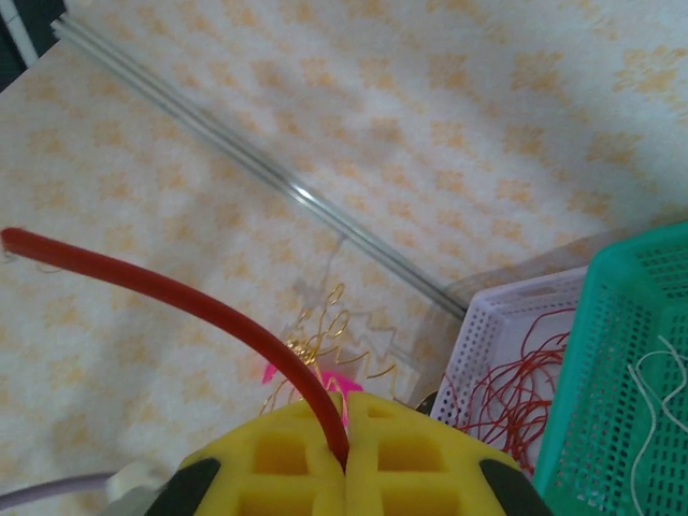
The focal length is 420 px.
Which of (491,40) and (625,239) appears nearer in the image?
(491,40)

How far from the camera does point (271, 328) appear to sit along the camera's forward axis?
0.788 metres

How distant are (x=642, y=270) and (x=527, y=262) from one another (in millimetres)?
199

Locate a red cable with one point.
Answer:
(161, 291)

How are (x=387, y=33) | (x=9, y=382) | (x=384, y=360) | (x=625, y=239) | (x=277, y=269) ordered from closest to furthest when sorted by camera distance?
(x=387, y=33) < (x=625, y=239) < (x=9, y=382) < (x=277, y=269) < (x=384, y=360)

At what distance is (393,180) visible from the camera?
0.688 metres

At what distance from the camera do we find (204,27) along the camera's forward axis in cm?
59.3

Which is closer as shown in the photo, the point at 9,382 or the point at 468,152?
the point at 468,152

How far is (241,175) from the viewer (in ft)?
2.684

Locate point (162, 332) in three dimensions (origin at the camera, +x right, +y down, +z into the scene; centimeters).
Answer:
(-31.6, 13.3, 71.2)

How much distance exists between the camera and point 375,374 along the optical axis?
854 millimetres

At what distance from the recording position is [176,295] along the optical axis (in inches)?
2.44

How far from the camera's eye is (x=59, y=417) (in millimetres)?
632

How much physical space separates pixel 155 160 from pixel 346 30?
45.2 centimetres

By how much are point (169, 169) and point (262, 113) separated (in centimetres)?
21.1

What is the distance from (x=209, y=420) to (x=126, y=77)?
0.625 metres

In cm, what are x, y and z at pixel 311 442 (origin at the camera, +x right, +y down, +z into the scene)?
(-0.6, 3.1, 6.9)

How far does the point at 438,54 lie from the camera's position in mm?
457
